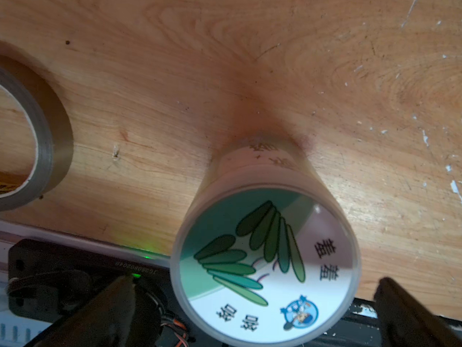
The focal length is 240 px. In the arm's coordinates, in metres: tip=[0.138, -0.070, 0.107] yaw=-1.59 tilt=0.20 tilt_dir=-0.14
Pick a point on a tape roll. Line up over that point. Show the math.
Tape roll: at (61, 150)
Spot straight below the gripper: (251, 275)
Gap right in the image ~ -0.129 m
Gap up in the image ~ 0.029 m
Image right, in the arm's axes = (cos(yaw), sin(yaw)) = (cos(-1.59), sin(-1.59)) = (-0.019, -1.000)
Image up, in the arm's axes = (-sin(yaw), cos(yaw)) = (1.000, -0.019)
Move = gap right * image right + gap up * image up = -0.129 * (-0.019, -1.000) + 0.029 * (1.000, -0.019) = (0.031, 0.128) m
Target = tip + move = (0.138, -0.070) + (0.031, 0.128) = (0.169, 0.058) m
Length of the move = sqrt(0.031**2 + 0.128**2) = 0.132 m
Lined up to begin with (within 0.02 m)? 0.132 >= 0.02, so no
